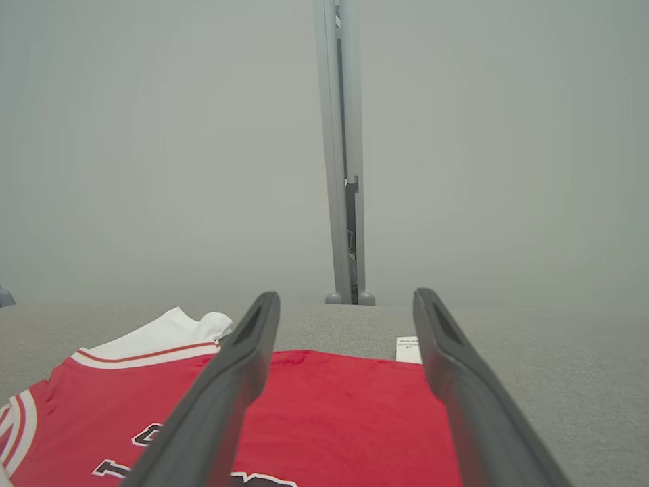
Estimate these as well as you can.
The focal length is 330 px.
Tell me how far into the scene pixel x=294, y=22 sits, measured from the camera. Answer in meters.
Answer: Approx. 0.598 meters
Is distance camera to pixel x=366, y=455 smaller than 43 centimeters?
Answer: Yes
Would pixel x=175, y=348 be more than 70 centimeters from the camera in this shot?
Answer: No
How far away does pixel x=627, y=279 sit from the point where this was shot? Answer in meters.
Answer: Approx. 0.607 meters
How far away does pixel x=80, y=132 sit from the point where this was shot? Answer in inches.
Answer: Approx. 28.9 inches
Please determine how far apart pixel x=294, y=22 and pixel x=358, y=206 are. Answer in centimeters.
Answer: Approx. 33.6 centimeters
